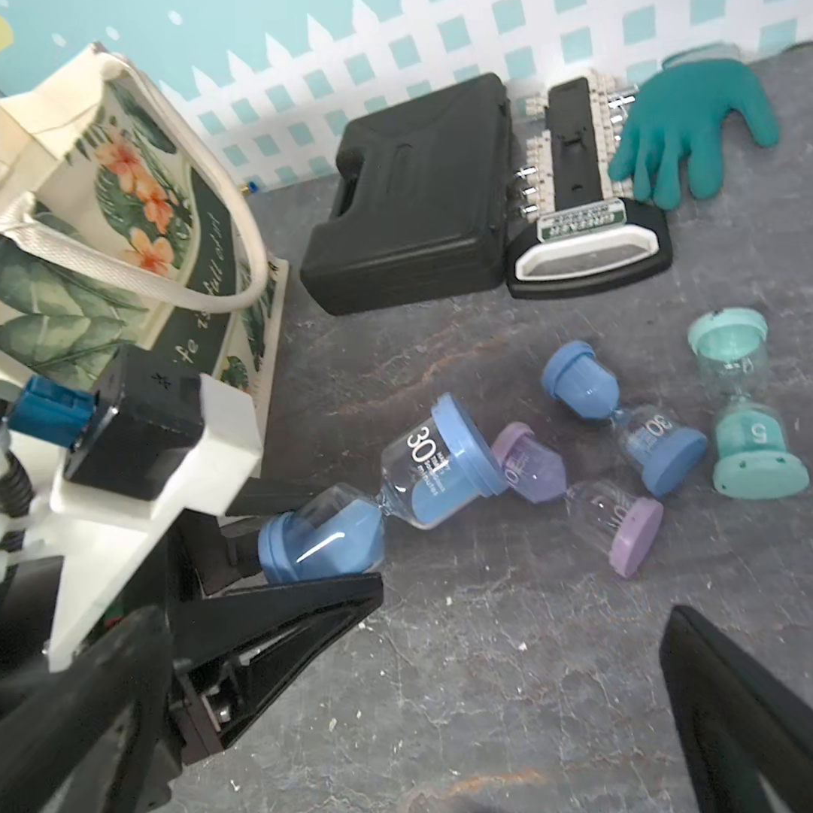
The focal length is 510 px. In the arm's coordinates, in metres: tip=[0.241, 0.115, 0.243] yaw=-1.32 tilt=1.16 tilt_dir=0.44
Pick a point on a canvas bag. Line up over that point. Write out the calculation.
Canvas bag: pixel (86, 180)
Spot straight below the gripper: (595, 735)
Offset right in the image ≈ -0.222 m
Offset up in the image ≈ 0.254 m
Image right, in the arm's axes = (cos(yaw), sin(yaw)) = (cos(-1.32), sin(-1.32)) = (0.248, -0.969)
Image up, in the arm's axes = (-sin(yaw), cos(yaw)) = (0.969, 0.248)
Move = offset right * image right + offset up * image up = -0.222 * (0.248, -0.969) + 0.254 * (0.969, 0.248) = (0.191, 0.278) m
Goal = tip + move = (0.241, 0.115) + (0.191, 0.278) = (0.432, 0.393) m
Distance to move = sqrt(0.191^2 + 0.278^2) = 0.337 m
Lined up already (within 0.02 m)? 0.337 >= 0.02, so no
